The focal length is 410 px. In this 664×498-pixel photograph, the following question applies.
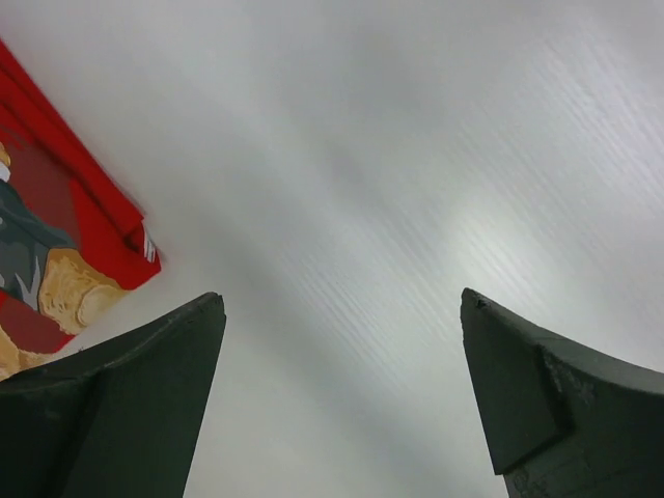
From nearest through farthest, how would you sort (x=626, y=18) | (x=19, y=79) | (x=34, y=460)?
(x=34, y=460) < (x=626, y=18) < (x=19, y=79)

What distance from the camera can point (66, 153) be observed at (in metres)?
0.252

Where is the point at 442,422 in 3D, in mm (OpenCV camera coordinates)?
(71, 117, 272)

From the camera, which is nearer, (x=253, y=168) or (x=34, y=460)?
(x=34, y=460)

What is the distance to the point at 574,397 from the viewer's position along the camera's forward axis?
7.5 centimetres

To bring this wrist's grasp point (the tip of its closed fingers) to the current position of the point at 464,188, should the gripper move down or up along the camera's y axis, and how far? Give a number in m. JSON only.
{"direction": "up", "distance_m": 0.054}

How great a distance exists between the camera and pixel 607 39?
8.06 inches

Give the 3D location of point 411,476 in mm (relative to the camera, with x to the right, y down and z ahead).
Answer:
(53, 162, 287)

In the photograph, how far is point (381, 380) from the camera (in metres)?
0.271

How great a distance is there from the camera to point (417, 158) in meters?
0.232

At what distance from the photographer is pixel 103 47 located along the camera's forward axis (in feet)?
0.794

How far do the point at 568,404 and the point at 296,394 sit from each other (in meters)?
0.230

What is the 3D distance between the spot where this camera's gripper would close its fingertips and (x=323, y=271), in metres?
0.108

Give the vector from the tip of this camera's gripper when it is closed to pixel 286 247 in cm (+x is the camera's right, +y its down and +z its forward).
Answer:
(-3.3, -2.1, 10.7)

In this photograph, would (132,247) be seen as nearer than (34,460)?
No

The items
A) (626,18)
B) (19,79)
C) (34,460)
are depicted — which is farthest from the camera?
(19,79)

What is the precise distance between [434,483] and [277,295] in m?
0.176

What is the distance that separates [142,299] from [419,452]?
22.1 cm

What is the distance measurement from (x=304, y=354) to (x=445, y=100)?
0.594 ft

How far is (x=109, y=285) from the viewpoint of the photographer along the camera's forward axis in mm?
258

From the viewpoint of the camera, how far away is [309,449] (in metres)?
0.293

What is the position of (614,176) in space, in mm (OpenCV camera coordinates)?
(152, -40, 220)

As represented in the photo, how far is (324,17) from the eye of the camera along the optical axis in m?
0.221

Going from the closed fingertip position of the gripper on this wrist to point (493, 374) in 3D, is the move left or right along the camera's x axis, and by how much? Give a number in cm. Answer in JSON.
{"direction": "right", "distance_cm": 4.4}

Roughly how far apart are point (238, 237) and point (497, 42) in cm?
18.6

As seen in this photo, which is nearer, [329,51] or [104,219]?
[329,51]

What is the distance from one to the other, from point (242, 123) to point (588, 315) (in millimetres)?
237
